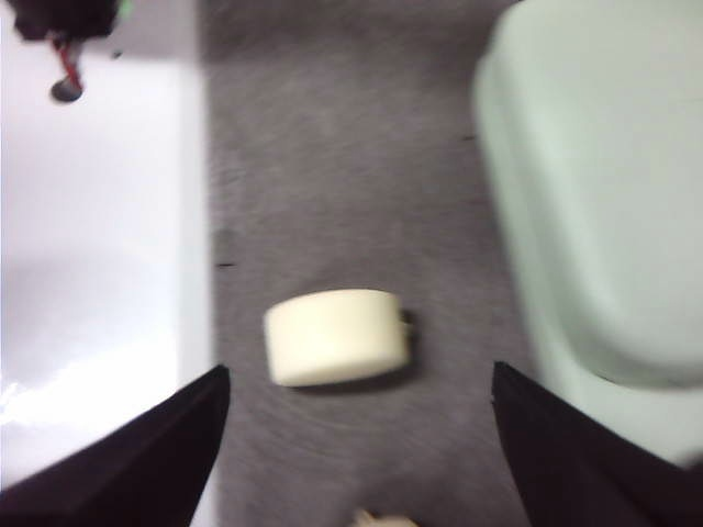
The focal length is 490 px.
Must the end effector translate rightward to align with the smooth bun seen at <333, 337>?
(1) Yes (2) No
2
What advance is still needed to bring the fingertips level with the smooth bun seen at <333, 337>?
(1) 7.8 centimeters (2) 14.9 centimeters (3) 54.9 centimeters (4) 28.6 centimeters
1
